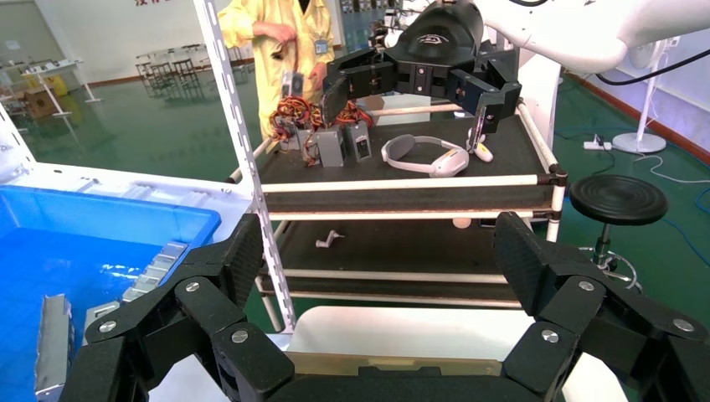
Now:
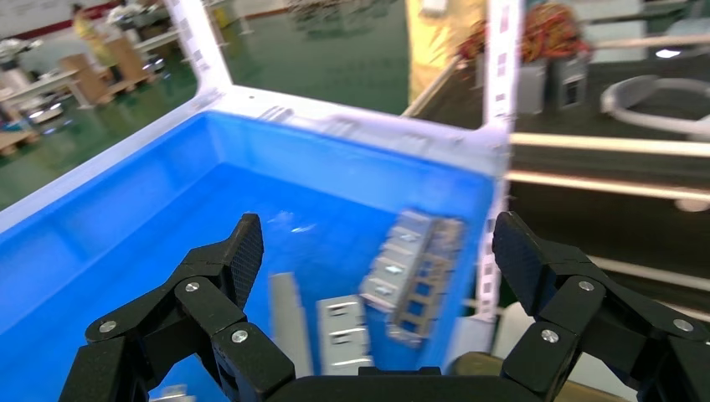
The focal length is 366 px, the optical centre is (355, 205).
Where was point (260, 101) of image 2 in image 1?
[68, 175]
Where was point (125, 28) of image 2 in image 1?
out of view
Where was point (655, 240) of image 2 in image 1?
[441, 253]
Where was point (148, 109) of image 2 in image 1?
out of view
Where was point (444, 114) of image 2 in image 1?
[270, 172]
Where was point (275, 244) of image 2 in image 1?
[61, 282]
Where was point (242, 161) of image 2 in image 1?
[38, 224]
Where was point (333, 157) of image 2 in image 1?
[113, 212]
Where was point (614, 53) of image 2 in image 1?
[402, 117]
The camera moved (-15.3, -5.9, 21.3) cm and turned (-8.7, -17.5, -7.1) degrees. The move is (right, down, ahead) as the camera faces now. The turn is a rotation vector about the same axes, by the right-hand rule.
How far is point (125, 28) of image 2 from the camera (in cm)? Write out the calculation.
Match in image 1: out of view, so can't triangulate
Estimated depth ~ 445.2 cm
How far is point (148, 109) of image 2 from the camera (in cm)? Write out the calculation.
Match in image 1: out of view, so can't triangulate
Estimated depth ~ 407.8 cm
